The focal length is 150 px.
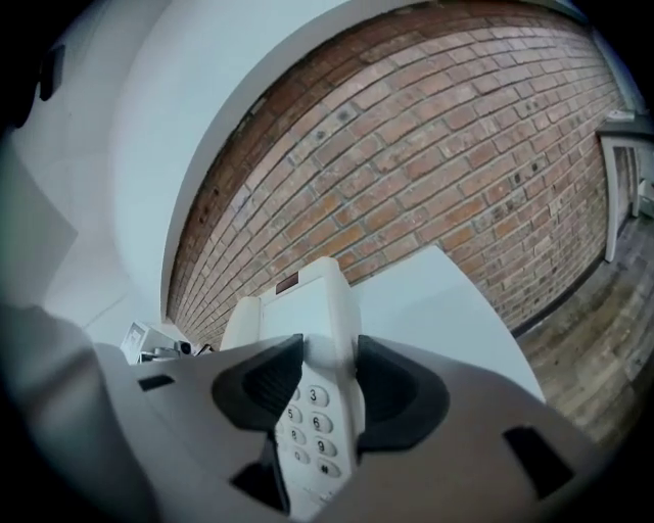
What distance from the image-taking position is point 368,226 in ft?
1.50

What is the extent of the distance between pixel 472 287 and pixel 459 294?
0.03m

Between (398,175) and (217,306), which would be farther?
(217,306)

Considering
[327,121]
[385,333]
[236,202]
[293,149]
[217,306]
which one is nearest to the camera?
[385,333]

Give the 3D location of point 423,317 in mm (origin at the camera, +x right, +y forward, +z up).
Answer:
(181, 261, -108)

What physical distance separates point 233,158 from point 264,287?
0.56 meters

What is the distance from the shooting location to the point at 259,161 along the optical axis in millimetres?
448

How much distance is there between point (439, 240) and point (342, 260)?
321mm

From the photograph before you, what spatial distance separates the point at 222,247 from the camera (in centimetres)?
65.9

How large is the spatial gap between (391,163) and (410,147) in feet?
0.23

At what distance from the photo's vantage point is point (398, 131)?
12.84 inches

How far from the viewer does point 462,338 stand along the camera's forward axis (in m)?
0.18

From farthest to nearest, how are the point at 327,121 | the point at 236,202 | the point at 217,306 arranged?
the point at 217,306 → the point at 236,202 → the point at 327,121

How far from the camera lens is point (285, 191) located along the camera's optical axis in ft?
1.55

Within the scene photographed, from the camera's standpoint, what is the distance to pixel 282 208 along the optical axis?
1.652ft

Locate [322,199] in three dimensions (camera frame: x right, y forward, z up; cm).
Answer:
(-2.2, 45.8, 18.9)

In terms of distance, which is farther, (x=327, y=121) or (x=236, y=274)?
(x=236, y=274)

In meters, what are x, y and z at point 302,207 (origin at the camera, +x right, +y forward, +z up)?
(-0.086, 0.484, 0.173)

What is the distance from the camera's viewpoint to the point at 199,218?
2.037 feet

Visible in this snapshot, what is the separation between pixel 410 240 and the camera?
1.453 ft

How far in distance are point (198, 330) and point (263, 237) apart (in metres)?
1.59

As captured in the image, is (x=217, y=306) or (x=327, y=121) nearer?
(x=327, y=121)

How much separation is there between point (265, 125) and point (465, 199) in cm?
66.5
